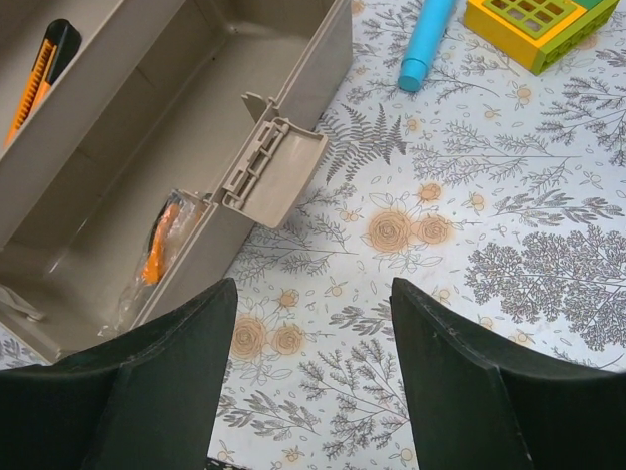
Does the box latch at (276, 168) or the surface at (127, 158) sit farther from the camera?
For the box latch at (276, 168) versus the surface at (127, 158), the deeper object is the surface at (127, 158).
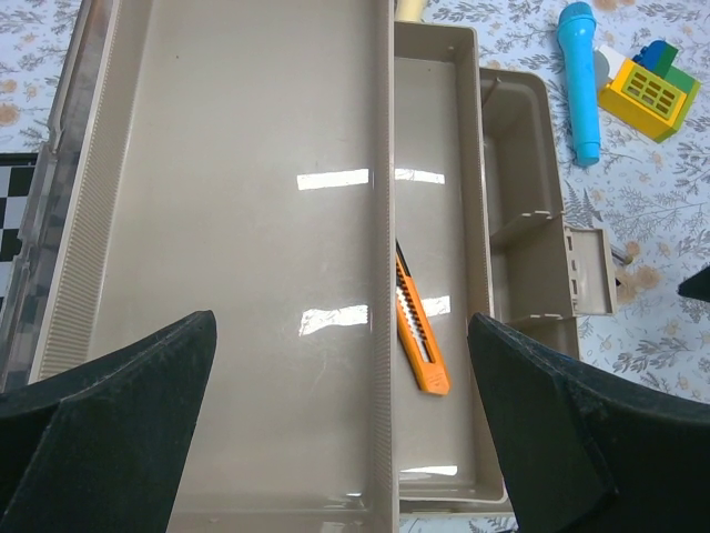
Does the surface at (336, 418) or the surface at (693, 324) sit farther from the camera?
For the surface at (336, 418) versus the surface at (693, 324), the deeper object is the surface at (693, 324).
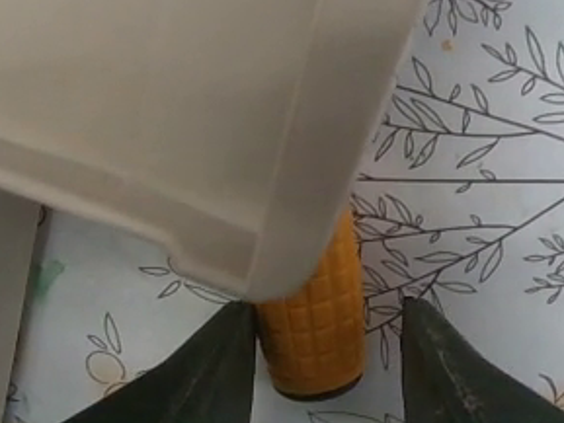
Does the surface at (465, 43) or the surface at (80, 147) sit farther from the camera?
For the surface at (465, 43) versus the surface at (80, 147), the deeper object is the surface at (465, 43).
